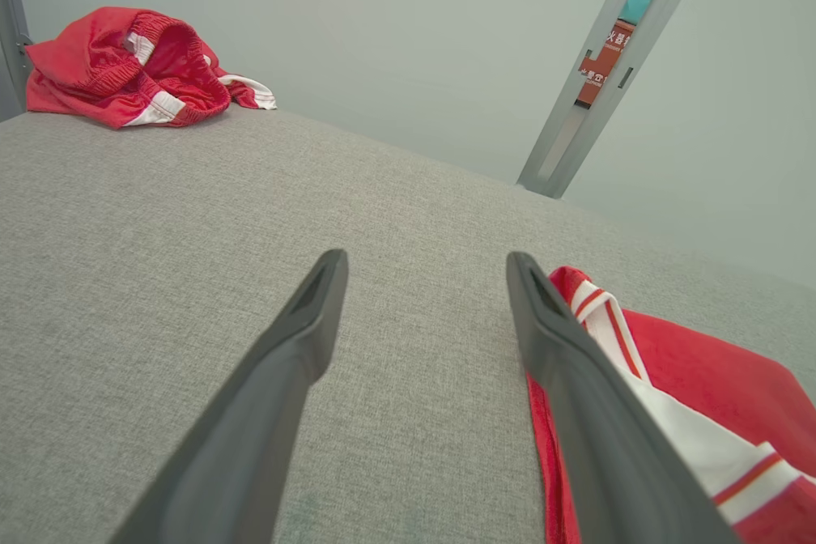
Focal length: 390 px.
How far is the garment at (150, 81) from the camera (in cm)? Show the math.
Physical span ≈ 10.2 cm
Endpoints: (150, 10), (150, 123)
Span in pixels = 123 - 10 = 113 px
Distance from the camera = focal length × physical span / span in pixels = 390 × 10.2 / 113 = 35.2 cm
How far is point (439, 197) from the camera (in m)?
0.376
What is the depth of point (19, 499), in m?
0.142
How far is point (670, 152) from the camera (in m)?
0.701
